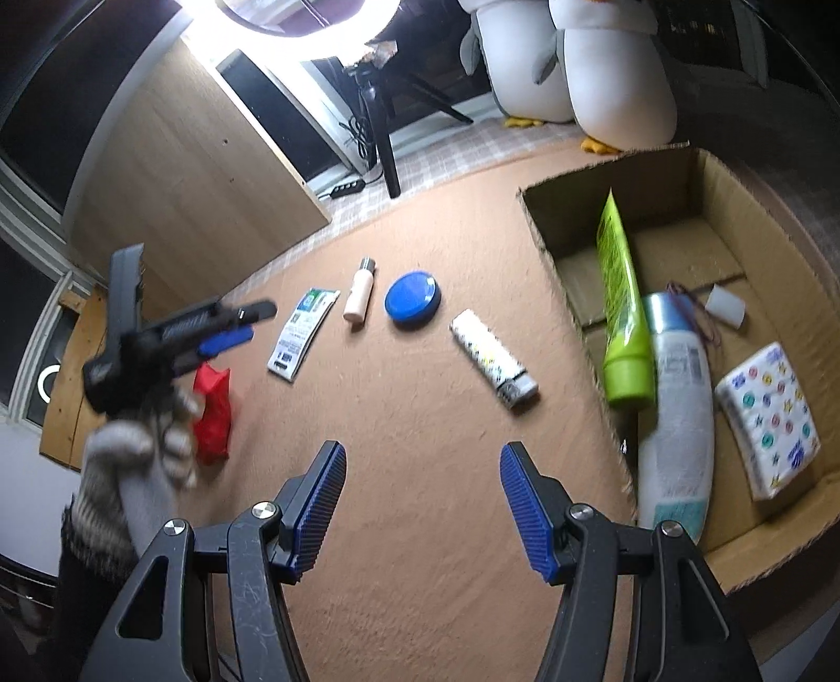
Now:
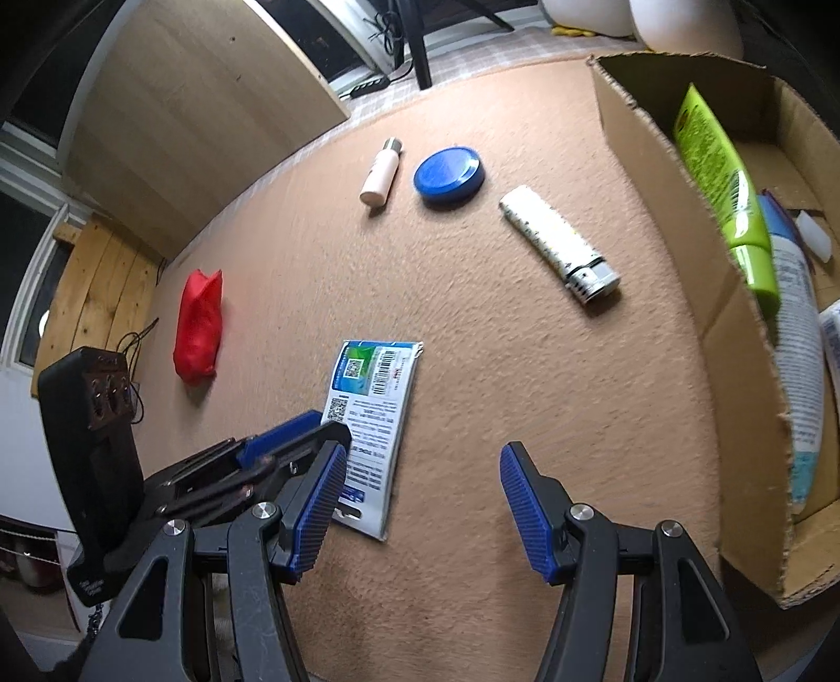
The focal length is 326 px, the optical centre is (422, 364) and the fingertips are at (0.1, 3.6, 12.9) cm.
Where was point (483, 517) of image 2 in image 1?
[446, 562]
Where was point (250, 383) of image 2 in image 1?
[260, 466]
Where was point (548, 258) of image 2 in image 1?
[485, 373]
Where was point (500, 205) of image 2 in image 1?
[451, 328]
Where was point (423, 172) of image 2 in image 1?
[392, 297]
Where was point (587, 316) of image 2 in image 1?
[513, 416]
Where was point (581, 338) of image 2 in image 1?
[509, 432]
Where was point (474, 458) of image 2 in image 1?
[436, 523]
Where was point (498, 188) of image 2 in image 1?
[450, 310]
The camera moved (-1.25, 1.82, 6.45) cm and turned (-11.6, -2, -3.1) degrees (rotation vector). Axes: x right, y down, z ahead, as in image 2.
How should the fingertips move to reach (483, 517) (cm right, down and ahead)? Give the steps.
Same point in image 1: (446, 562)
Lens distortion: too large to triangulate
Depth by eye ≈ 13.7 cm
Right of the camera ≈ 2.9 cm
Down from the camera ≈ 7.1 cm
Offset = (right, down, depth) - fingertips = (2.9, 7.1, 13.7) - (0.1, 3.6, 12.9) = (2.8, 3.5, 0.8) cm
Between the fingers? no
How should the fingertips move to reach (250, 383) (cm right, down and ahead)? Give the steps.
Same point in image 1: (260, 466)
Lens distortion: too large to triangulate
Depth by eye ≈ 24.7 cm
Right of the camera ≈ -14.5 cm
Down from the camera ≈ 1.6 cm
Offset = (right, down, depth) - fingertips = (-14.5, 1.6, 24.7) - (0.1, 3.6, 12.9) = (-14.6, -2.0, 11.8) cm
Between the fingers? no
